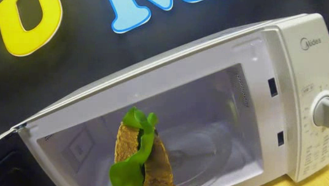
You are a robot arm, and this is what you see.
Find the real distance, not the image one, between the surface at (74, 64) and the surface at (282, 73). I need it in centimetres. 52.3 centimetres
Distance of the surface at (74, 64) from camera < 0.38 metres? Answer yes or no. No
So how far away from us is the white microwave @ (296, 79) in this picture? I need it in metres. 0.173 metres
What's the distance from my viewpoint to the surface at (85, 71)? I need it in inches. 21.3 inches
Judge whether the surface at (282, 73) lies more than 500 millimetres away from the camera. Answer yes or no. No
